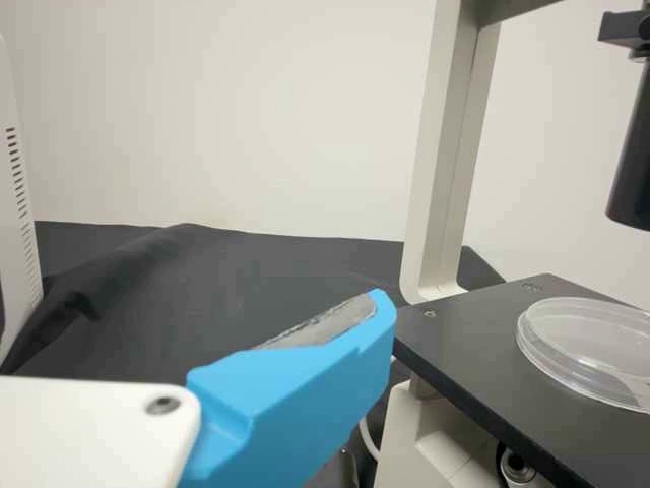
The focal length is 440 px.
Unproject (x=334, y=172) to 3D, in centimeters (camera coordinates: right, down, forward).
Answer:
(2.0, -15.8, 98.9)

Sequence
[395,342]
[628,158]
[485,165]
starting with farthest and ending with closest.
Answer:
1. [485,165]
2. [395,342]
3. [628,158]

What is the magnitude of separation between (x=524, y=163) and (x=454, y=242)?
2.152 ft

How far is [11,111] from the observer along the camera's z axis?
20.47 inches

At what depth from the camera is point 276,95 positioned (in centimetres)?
94.4

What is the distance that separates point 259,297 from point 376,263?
0.907 ft

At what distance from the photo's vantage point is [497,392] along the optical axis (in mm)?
211

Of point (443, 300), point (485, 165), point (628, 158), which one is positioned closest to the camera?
point (628, 158)

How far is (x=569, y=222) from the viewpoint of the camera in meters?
0.935

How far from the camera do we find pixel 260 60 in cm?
92.4

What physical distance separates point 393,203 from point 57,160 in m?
0.768

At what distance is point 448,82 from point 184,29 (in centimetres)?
79.1

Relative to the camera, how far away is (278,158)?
3.231ft

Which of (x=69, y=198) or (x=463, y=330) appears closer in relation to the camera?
(x=463, y=330)

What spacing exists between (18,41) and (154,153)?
347 millimetres

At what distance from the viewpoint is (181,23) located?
0.911m

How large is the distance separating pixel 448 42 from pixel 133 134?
0.865m

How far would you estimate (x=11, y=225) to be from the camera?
1.688ft

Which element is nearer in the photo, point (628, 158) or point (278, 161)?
point (628, 158)

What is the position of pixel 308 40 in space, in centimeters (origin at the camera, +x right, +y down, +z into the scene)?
(-3.6, -41.3, 90.6)

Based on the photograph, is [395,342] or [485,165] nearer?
[395,342]

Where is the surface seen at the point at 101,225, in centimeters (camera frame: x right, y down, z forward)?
(-52.6, -4.2, 104.5)

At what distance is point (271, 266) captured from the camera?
0.838m
